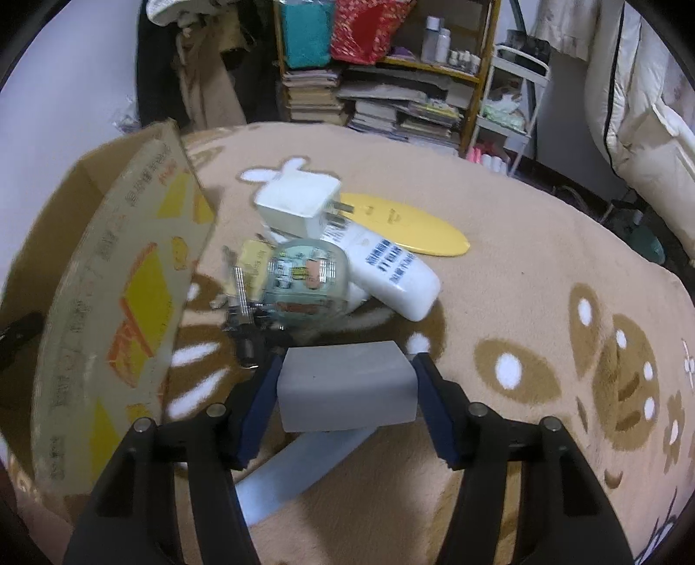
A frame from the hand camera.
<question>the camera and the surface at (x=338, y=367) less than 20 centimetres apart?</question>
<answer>yes</answer>
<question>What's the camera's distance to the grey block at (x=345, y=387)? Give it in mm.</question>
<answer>105 millimetres</answer>
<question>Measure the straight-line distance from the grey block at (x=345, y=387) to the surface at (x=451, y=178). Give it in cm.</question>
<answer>27.0 centimetres</answer>
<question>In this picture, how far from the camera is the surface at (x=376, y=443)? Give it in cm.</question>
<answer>14.7 centimetres</answer>
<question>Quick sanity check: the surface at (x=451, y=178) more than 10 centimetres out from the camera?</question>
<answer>yes</answer>
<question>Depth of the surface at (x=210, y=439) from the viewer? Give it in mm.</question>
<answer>60 millimetres</answer>
